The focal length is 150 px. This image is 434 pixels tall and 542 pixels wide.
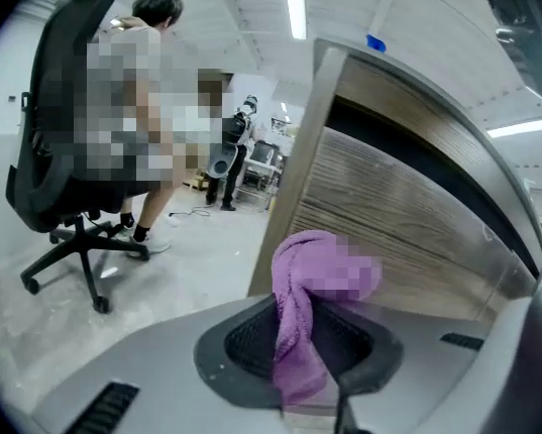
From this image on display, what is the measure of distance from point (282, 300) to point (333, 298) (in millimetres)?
33

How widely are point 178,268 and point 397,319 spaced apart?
1.029 m

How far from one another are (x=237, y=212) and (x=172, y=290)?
1.545 metres

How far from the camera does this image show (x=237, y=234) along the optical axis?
149.3cm

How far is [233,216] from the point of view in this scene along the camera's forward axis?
1.945m

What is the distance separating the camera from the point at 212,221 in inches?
63.81

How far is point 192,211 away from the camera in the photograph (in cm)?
171.3

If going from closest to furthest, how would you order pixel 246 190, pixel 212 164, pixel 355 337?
1. pixel 355 337
2. pixel 212 164
3. pixel 246 190

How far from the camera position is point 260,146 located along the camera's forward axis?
2.902 m

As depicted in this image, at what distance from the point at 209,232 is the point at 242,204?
1.295 m

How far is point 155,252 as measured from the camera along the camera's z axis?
882 mm

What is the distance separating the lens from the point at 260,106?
8.452 feet

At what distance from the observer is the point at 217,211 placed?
1.948 meters

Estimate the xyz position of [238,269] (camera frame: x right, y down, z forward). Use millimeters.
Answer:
(-219, 352, 989)

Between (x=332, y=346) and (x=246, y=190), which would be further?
(x=246, y=190)

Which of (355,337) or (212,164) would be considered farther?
(212,164)

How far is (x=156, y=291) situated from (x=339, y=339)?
0.885 metres

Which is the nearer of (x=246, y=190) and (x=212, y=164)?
(x=212, y=164)

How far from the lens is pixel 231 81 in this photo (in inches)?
103.50

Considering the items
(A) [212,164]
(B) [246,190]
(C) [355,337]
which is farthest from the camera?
(B) [246,190]

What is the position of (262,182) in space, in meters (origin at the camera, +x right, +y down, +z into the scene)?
(-0.154, -0.644, 2.792)

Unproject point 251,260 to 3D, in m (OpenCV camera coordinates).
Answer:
(-0.148, 0.331, 1.134)

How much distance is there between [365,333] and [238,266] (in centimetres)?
104.8
